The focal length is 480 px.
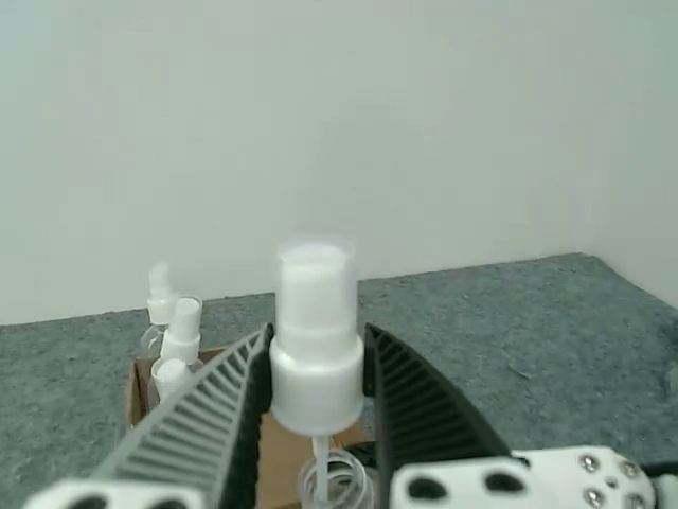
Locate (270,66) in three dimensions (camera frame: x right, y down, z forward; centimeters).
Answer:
(-6.5, -18.8, 47.5)

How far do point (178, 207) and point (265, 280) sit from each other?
142 millimetres

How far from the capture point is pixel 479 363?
520mm

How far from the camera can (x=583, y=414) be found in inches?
18.49

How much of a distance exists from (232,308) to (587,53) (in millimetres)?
564

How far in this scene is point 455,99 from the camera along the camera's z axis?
1.909ft

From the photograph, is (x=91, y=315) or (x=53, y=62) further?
(x=91, y=315)

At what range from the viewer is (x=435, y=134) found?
0.594 m

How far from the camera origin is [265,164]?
0.520m

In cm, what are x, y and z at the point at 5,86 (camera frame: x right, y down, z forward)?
(-27.3, -14.0, 39.3)

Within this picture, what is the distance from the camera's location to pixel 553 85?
25.00 inches

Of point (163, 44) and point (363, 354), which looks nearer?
point (363, 354)

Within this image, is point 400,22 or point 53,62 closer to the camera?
point 53,62

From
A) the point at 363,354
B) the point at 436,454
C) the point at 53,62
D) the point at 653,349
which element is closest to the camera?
the point at 436,454

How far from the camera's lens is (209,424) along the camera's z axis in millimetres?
91

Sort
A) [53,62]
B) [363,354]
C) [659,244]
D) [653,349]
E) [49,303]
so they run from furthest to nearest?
[659,244], [653,349], [49,303], [53,62], [363,354]

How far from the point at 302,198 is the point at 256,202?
0.055m

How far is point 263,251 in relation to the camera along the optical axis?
0.570 metres

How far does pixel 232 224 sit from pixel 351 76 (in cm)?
20.7

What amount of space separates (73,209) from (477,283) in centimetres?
51.5

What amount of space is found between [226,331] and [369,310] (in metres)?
0.176

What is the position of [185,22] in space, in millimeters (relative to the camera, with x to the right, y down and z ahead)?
(-134, -208, 427)

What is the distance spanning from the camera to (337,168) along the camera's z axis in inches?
22.00
